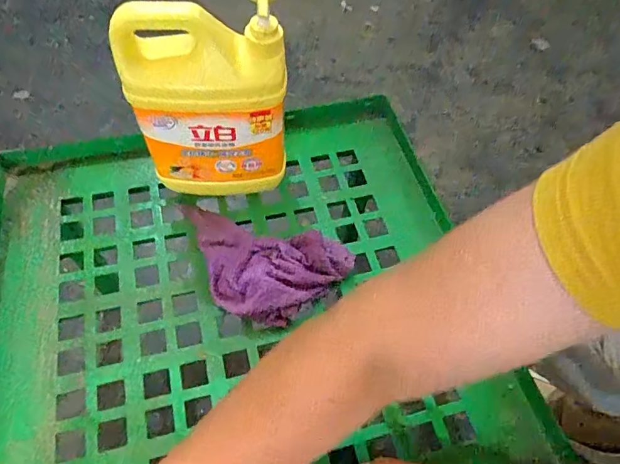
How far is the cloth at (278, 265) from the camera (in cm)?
47.7
